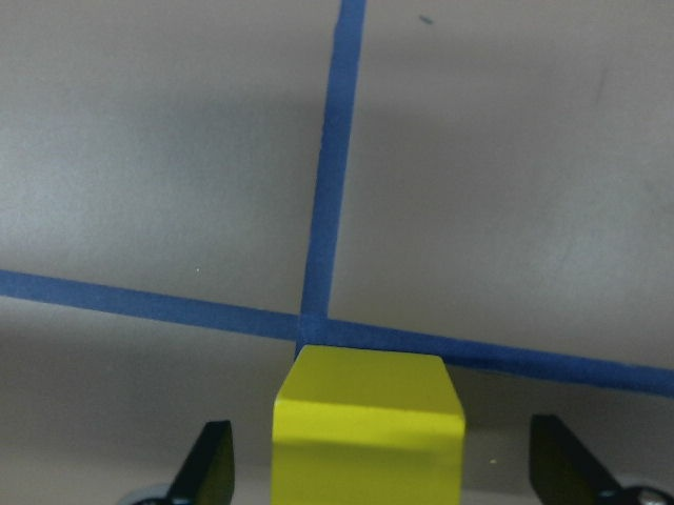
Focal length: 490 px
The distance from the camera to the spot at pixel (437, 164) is 17 centimetres.
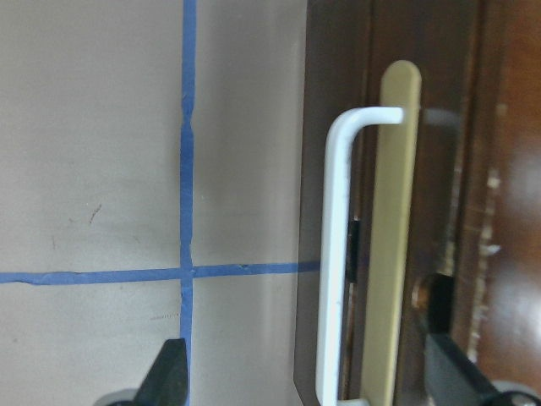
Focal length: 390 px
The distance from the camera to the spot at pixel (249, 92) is 31 centimetres.
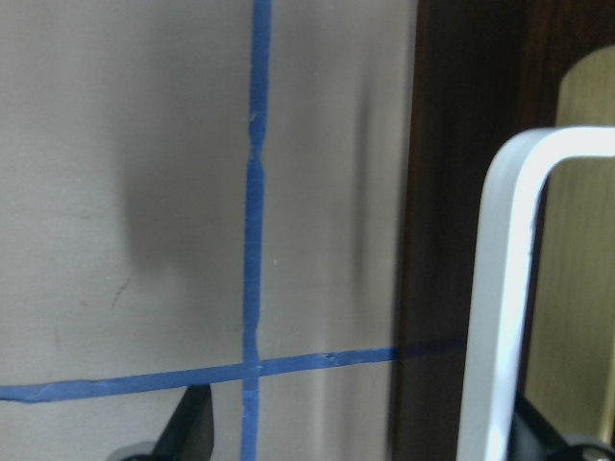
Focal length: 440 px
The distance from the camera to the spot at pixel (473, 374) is 14 centimetres.
